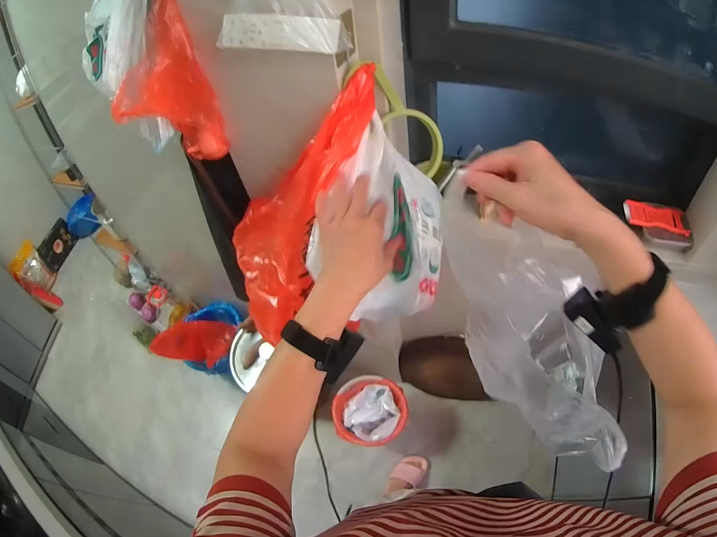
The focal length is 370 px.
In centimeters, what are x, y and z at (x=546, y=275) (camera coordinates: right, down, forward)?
(20.6, 1.1, 36.4)

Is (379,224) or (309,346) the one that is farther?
(379,224)

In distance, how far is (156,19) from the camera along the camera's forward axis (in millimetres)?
371

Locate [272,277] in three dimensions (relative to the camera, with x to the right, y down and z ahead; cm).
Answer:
(-14.1, 1.7, 58.9)

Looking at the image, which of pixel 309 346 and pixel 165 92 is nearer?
pixel 309 346

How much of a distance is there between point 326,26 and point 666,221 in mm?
761

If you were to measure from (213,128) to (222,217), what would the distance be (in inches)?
7.79

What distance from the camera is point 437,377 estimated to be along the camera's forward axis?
1331mm

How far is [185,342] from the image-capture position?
1274 millimetres

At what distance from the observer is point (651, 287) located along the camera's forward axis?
22.2 centimetres

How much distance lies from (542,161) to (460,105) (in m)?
0.711

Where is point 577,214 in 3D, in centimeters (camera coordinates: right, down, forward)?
(17.0, -4.0, 24.5)

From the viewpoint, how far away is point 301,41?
13.81 inches

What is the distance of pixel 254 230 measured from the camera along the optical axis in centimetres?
61.8

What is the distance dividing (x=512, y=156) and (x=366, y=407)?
44.15 inches

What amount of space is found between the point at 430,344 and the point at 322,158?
0.956m

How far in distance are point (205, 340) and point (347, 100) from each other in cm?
110.8

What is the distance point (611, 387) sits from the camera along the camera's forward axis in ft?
2.310

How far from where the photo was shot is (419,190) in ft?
1.671

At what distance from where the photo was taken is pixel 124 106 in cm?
44.1
